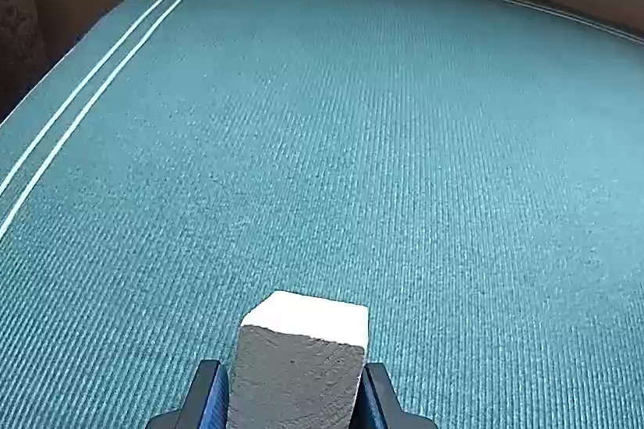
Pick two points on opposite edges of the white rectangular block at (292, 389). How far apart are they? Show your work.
Physical span ≈ 3.1 cm
Endpoints: (229, 375), (355, 403)
Span in pixels = √((355 - 229)² + (403 - 375)²) = 129 px
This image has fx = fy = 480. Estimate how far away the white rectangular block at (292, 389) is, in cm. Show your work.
Depth = focal length × physical span / span in pixels = 480 × 3.1 / 129 = 11.5 cm
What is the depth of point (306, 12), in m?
0.291
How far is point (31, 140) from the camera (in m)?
0.198
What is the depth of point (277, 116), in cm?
21.3
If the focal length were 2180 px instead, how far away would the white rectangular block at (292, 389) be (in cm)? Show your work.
Depth = focal length × physical span / span in pixels = 2180 × 3.1 / 129 = 52.4 cm
